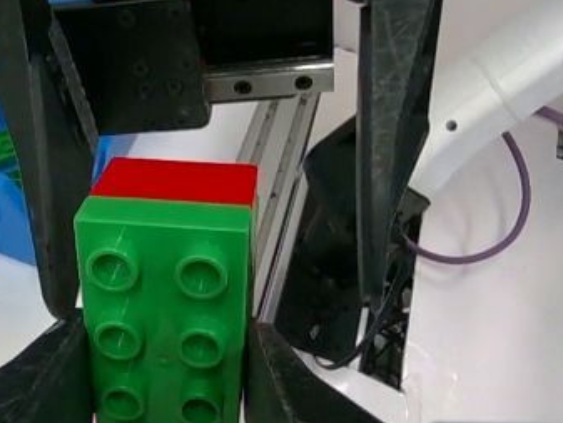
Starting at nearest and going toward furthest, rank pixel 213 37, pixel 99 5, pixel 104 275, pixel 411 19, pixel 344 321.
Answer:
pixel 104 275 → pixel 411 19 → pixel 99 5 → pixel 213 37 → pixel 344 321

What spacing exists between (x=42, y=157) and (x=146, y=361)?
0.222ft

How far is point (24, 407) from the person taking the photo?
3.33 inches

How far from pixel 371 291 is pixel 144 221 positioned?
7.2 centimetres

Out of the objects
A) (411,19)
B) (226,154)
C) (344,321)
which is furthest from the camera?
(226,154)

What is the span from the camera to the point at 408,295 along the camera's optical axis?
0.615 meters

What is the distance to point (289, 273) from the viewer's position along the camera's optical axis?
575 millimetres

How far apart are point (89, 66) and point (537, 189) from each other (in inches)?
25.09

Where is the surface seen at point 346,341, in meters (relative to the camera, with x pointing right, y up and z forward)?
(0.053, -0.109, 0.550)

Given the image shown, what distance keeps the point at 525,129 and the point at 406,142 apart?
690 mm

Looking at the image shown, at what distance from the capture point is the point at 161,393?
0.130m

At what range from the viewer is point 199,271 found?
0.386 ft

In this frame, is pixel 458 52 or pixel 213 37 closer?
pixel 213 37

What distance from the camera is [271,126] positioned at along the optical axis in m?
0.705

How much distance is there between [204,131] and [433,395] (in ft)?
1.079

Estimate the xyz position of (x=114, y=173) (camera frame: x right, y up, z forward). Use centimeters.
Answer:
(-3.4, 0.8, 13.0)

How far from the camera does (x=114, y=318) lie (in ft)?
0.390

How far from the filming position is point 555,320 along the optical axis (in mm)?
645

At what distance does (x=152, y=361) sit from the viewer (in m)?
0.126

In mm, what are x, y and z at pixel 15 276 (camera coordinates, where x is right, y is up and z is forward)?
(-215, -52, 507)

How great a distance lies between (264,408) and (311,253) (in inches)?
19.01

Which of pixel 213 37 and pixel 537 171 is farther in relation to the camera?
pixel 537 171

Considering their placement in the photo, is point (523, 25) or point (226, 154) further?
point (226, 154)
